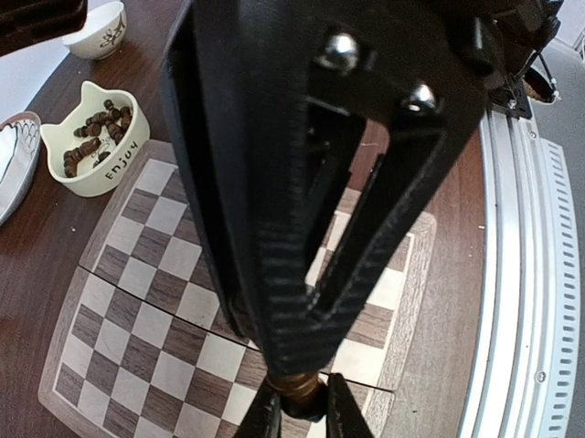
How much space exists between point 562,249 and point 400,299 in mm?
205

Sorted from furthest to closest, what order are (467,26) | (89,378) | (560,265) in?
(560,265)
(89,378)
(467,26)

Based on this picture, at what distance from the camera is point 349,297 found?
63 mm

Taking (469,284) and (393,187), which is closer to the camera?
(393,187)

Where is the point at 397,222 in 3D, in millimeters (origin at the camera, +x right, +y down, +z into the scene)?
(20, -1, 64)

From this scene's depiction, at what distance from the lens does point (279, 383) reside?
77mm

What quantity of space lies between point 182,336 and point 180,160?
179 mm

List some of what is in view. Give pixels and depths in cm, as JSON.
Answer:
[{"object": "board", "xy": [155, 310], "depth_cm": 21.6}]

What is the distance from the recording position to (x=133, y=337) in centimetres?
20.9

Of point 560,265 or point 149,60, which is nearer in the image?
point 560,265

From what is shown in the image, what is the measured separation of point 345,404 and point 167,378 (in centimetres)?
18.0

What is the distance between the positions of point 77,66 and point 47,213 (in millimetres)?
304

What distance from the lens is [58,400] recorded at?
0.186 m

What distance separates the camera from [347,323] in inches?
2.59

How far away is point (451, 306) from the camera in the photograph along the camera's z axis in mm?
234

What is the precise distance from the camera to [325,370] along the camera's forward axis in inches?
7.80

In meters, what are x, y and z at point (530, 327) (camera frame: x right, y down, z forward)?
(0.211, 0.091, 0.219)

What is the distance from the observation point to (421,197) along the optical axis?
0.064 m
